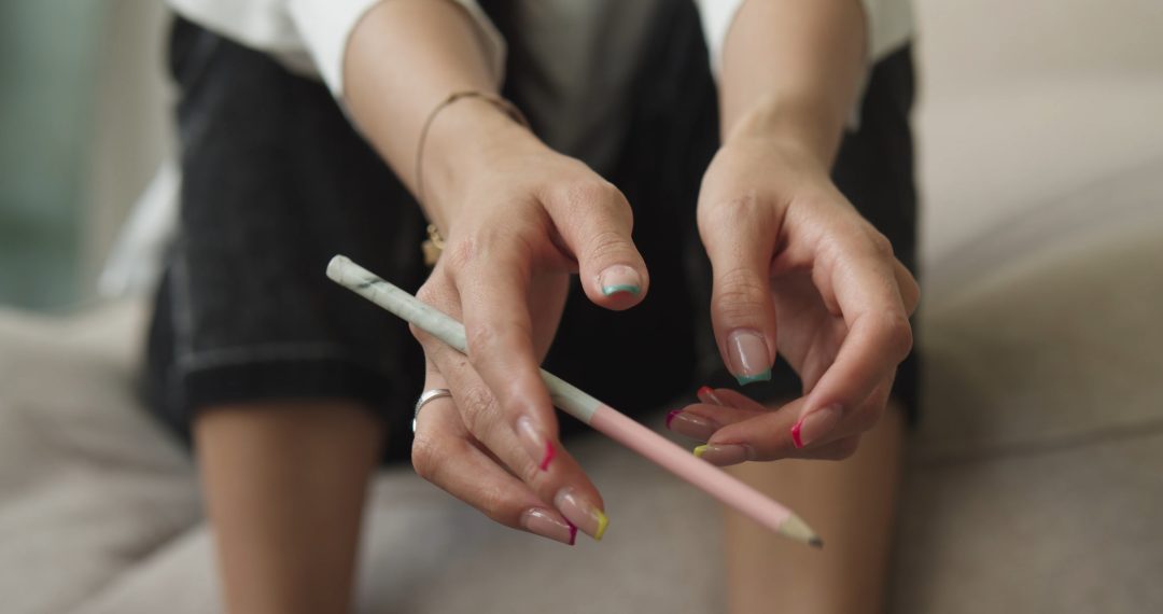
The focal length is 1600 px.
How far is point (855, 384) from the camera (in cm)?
48.7
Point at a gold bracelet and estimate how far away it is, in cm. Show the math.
Location: (488, 97)
Edge pixels: (424, 262), (478, 92)
Span in pixels = sqrt((478 - 424)^2 + (262 - 92)^2) = 178 px
True span ≈ 6.5 cm
Distance = focal length * true span / span in pixels = 1600 * 6.5 / 178 = 58.4 cm
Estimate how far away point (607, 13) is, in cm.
74.8
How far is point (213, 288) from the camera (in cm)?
73.7
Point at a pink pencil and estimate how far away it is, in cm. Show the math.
Location: (585, 409)
Edge pixels: (331, 263), (823, 542)
Span in pixels = sqrt((823 - 331)^2 + (542 - 263)^2) = 566 px
True span ≈ 16.9 cm
Distance = focal length * true span / span in pixels = 1600 * 16.9 / 566 = 47.8 cm
